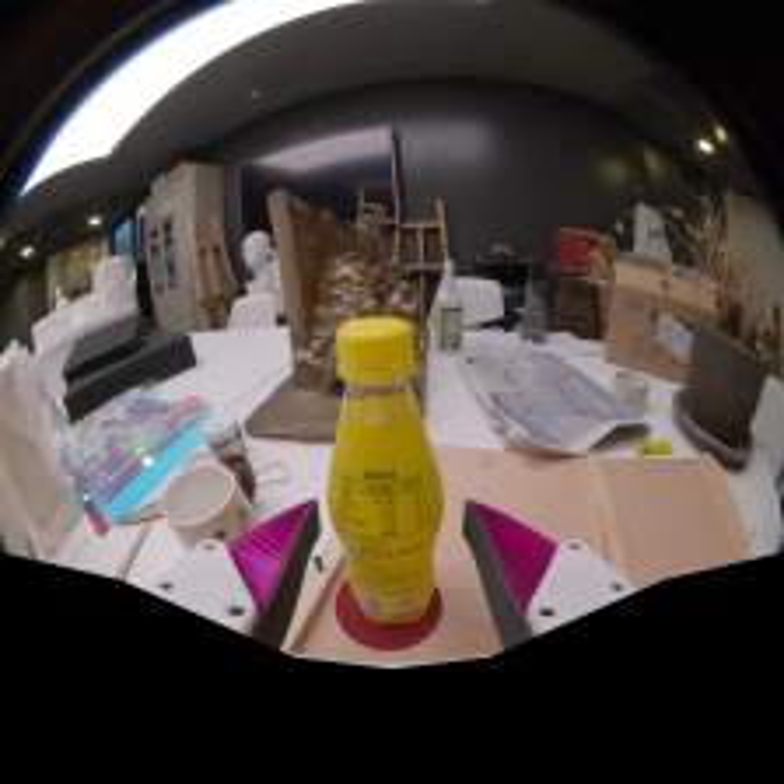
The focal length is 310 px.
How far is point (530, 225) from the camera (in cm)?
191.1
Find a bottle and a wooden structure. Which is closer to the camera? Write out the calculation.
Bottle: pixel (386, 498), depth ≈ 12.7 cm
Wooden structure: pixel (421, 267), depth ≈ 218.0 cm
Depths: 12.7 < 218.0
Closer: bottle
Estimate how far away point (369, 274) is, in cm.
55.4
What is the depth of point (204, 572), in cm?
7.5
